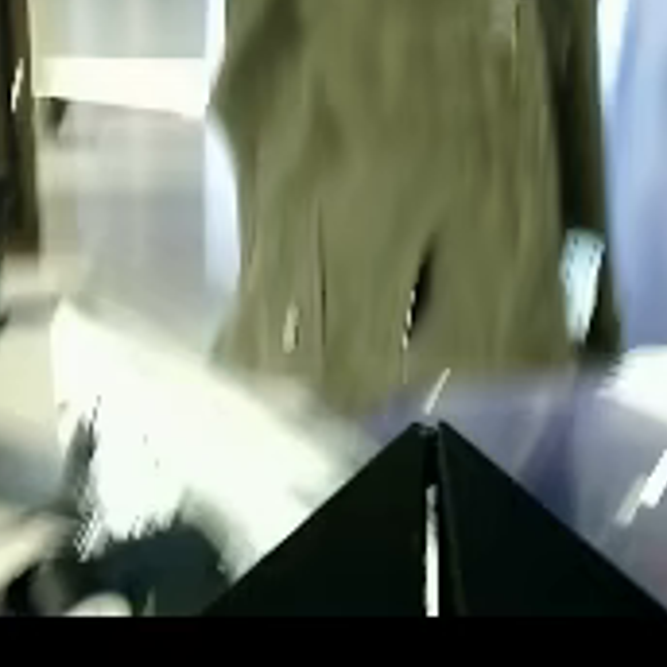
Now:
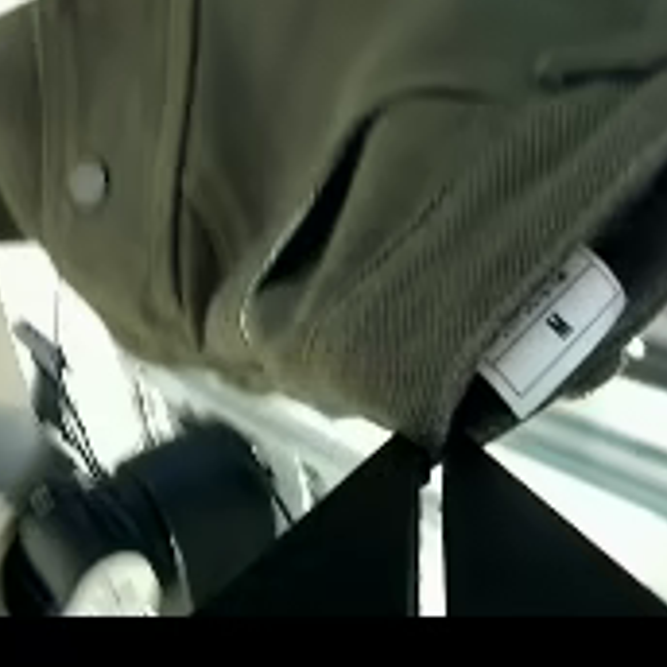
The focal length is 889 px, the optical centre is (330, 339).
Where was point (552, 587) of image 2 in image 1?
on the gripper
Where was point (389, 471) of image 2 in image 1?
on the gripper
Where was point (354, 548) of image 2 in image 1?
on the gripper
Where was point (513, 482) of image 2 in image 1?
on the gripper
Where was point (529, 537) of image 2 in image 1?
on the gripper
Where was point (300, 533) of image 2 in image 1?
on the gripper
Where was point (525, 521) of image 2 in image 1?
on the gripper
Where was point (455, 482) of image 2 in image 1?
on the gripper
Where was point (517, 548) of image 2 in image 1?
on the gripper
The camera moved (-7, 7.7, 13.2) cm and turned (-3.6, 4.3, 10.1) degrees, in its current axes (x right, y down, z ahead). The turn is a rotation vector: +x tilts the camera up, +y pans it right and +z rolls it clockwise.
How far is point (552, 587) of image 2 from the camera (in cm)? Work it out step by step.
Match in image 1: it moves with the camera, so can't triangulate
Depth ~ 10.5 cm
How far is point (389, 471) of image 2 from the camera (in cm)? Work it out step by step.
Match in image 1: it moves with the camera, so can't triangulate
Depth ~ 14.3 cm
